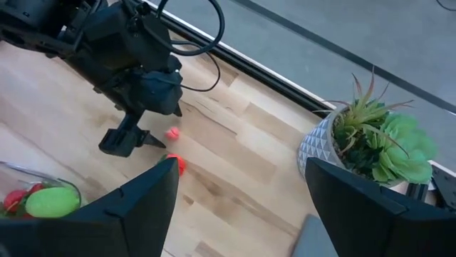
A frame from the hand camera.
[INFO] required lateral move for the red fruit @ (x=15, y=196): Left.
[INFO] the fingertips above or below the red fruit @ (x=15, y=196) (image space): Above.
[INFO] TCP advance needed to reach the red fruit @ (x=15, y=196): 19.2 cm.
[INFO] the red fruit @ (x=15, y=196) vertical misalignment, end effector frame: Down by 16.5 cm.
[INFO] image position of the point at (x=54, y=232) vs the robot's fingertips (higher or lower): Lower.
